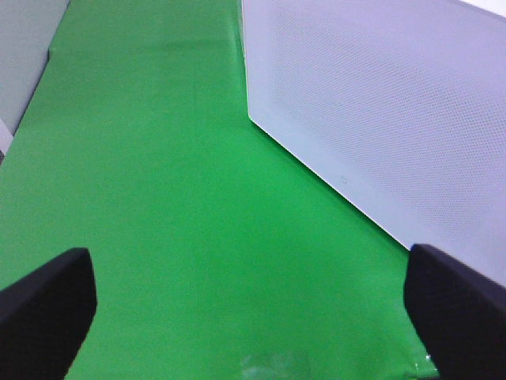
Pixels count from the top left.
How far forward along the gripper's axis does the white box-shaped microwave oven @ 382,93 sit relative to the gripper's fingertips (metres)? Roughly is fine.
0.23 m

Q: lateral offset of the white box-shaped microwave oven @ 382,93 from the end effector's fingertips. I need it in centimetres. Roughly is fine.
right by 11 cm

